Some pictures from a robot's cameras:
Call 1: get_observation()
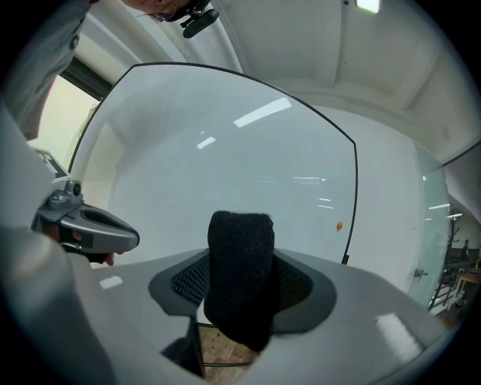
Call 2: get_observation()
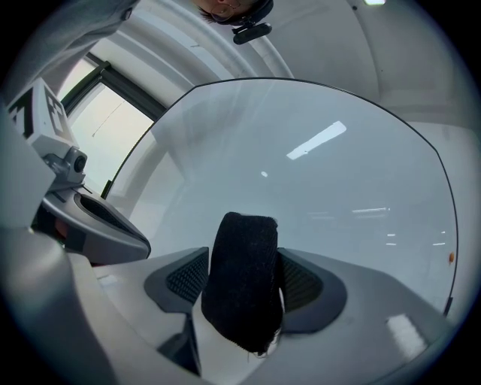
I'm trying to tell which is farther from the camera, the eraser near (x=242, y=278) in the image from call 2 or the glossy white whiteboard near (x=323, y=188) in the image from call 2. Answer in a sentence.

The glossy white whiteboard is farther.

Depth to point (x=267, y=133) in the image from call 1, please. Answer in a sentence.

I'd estimate 0.332 meters.

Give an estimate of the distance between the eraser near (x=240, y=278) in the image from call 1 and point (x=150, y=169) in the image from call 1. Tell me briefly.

approx 0.320 meters

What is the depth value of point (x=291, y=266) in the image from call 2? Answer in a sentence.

Its depth is about 0.076 meters.

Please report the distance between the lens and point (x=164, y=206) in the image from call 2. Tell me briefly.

Roughly 0.175 meters.

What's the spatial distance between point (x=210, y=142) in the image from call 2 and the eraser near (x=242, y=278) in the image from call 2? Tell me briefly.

Best guess: 0.224 meters.

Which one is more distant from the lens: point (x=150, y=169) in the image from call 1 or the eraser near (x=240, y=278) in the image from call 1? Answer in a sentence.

That would be point (x=150, y=169) in the image from call 1.

